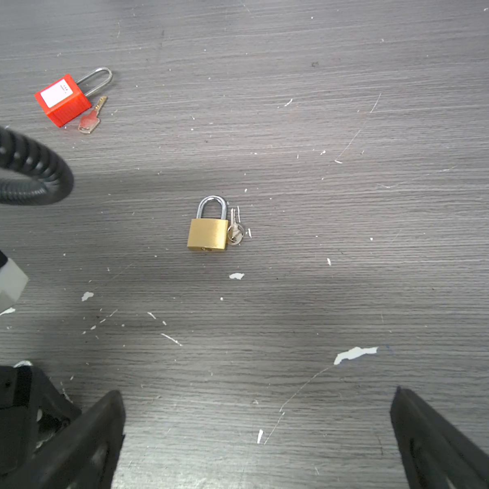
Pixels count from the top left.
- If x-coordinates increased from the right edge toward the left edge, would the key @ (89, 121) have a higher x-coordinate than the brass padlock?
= yes
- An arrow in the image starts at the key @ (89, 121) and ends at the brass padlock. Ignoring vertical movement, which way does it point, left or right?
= right
